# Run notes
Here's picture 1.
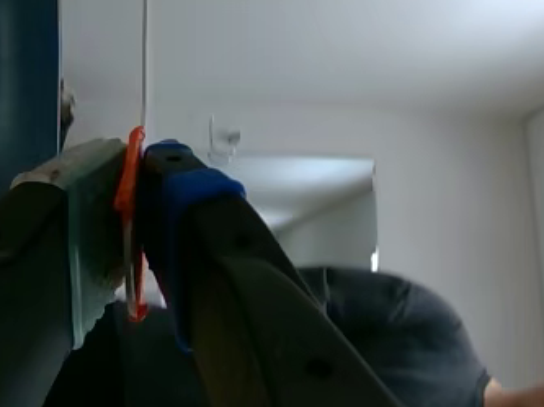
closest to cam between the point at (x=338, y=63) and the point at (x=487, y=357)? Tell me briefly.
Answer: That would be the point at (x=338, y=63).
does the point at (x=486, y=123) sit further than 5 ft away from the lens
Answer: yes
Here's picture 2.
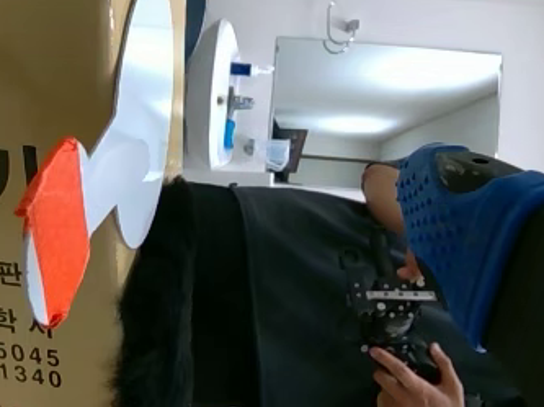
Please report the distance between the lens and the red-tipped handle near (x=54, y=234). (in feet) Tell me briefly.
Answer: The depth is 0.3 ft.
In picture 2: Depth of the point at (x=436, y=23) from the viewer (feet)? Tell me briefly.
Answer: It's roughly 8.5 ft from the lens.
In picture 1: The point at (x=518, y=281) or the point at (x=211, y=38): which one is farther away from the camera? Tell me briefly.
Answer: Looks like the point at (x=518, y=281).
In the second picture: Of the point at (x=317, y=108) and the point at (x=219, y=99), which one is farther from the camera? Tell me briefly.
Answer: Farther: the point at (x=317, y=108)
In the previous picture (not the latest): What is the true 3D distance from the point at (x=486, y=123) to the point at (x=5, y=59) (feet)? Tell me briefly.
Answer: 8.3 ft or so.
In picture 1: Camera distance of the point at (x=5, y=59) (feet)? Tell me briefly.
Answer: It's about 1.8 ft away.
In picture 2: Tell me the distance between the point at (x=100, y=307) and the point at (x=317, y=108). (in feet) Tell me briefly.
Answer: Around 9.3 ft, point to point.
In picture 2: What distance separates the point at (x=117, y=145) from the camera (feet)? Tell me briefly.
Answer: Depth: 0.4 ft.
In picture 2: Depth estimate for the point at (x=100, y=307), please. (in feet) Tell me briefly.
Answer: 0.5 ft from the camera.
